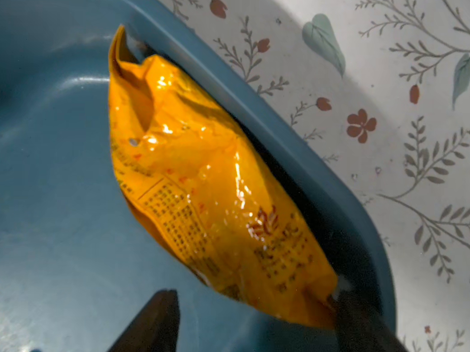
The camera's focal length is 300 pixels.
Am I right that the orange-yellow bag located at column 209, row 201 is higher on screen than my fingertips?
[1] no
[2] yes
[2]
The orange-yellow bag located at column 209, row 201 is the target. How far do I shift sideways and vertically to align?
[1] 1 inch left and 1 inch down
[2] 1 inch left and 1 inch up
[2]
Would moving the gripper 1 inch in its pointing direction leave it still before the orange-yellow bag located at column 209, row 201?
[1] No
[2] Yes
[1]
